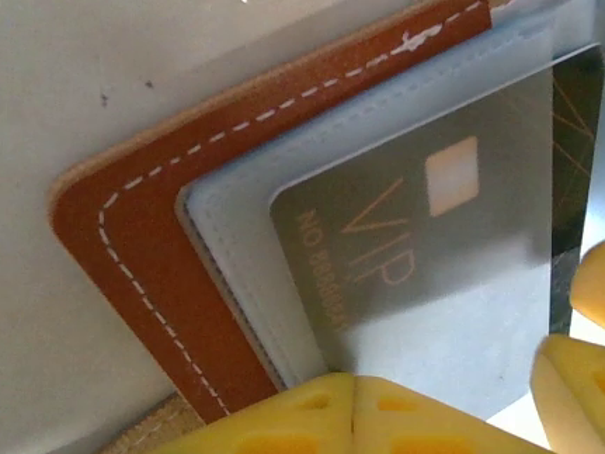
Prompt: camera to the credit card at (428, 239) distance pls
No need to be exact.
Response: 81 millimeters

Prompt: Now find how far the credit card at (428, 239) is from the spot at pixel (301, 70). No need to be exact.
Response: 33 millimeters

Prompt: Let me know the depth of the spot at pixel (555, 190). No need to be exact.
Response: 89 millimeters

